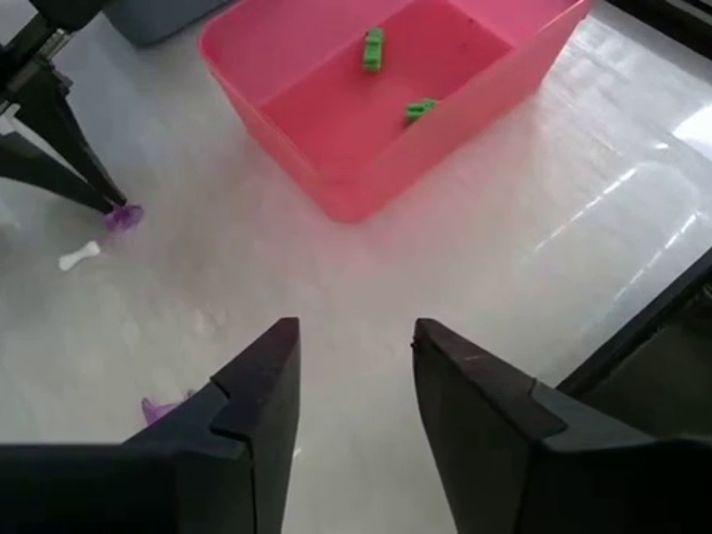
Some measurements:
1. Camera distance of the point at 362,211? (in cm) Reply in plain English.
Roughly 26.2 centimetres from the viewpoint.
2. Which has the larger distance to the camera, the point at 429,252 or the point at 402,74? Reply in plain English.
The point at 402,74 sits farther back.
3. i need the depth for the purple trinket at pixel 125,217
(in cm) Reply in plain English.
It's 28.5 centimetres away.
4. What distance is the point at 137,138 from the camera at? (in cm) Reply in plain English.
Maybe 30.8 centimetres.
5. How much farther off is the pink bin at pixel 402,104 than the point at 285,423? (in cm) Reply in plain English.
Estimated 22.1 centimetres.
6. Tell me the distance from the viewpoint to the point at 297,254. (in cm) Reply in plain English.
27.0 centimetres from the camera.
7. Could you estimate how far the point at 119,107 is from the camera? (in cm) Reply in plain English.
I'd say 31.9 centimetres.
